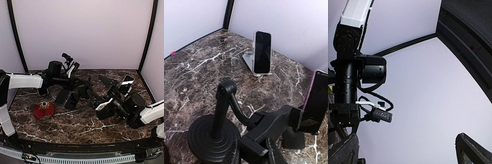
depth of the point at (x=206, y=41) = 507 millimeters
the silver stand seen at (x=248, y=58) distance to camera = 469 millimeters
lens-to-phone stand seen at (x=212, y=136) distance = 199 millimeters
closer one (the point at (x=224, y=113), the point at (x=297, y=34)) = the point at (x=224, y=113)
